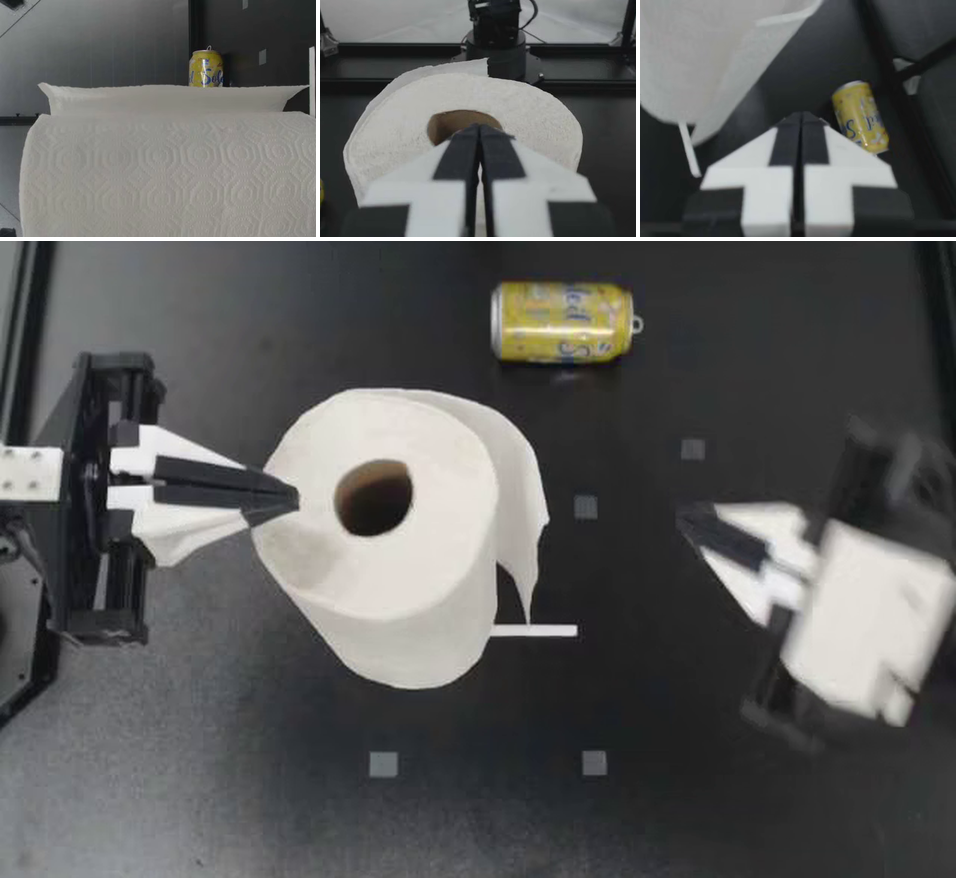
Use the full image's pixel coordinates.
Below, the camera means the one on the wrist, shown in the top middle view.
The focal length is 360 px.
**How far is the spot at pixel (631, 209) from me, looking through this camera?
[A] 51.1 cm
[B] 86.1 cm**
A

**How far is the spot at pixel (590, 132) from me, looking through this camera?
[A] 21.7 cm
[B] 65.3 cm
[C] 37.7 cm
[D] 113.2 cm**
B

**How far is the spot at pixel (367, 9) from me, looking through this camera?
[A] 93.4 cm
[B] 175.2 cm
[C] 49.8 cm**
A

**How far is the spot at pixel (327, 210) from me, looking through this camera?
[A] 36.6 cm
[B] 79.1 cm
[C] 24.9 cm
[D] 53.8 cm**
D

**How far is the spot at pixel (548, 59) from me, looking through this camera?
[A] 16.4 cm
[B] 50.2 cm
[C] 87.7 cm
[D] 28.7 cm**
C

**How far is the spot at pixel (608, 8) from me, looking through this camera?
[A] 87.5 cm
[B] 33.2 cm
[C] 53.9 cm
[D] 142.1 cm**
A

